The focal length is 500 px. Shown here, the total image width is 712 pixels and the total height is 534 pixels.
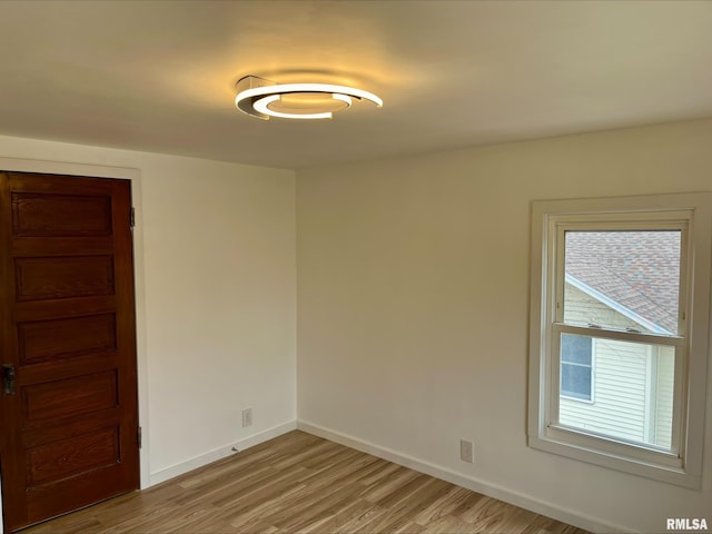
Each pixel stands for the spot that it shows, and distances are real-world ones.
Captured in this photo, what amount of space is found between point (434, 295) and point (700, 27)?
2329mm

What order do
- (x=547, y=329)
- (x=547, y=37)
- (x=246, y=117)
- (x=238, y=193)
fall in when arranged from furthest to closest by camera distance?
(x=238, y=193), (x=547, y=329), (x=246, y=117), (x=547, y=37)

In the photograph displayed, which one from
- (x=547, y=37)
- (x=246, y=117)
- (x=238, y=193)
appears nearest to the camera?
(x=547, y=37)

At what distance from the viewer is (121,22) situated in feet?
4.21

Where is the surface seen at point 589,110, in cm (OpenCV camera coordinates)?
(106, -71, 224)

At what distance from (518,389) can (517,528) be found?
2.59ft

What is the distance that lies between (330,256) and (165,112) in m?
2.07

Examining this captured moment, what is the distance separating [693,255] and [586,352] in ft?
2.58

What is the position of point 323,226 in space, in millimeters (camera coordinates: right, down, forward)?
(-275, -341, 4152)

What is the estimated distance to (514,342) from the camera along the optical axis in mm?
3104

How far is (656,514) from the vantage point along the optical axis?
8.68ft

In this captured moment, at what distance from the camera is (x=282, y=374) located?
432 centimetres

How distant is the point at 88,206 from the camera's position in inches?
121

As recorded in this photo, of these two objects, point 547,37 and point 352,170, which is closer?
point 547,37

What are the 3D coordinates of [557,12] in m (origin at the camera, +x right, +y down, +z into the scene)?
(0.50, -0.63, 1.23)

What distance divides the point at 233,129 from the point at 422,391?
86.5 inches

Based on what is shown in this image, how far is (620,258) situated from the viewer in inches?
109

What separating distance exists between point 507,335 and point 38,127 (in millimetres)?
2891

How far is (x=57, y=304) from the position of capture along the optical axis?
2967mm

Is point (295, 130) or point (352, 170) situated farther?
point (352, 170)

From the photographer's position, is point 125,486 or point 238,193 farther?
point 238,193

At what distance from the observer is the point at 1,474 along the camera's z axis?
2.81 meters

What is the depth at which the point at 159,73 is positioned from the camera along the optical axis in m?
1.70
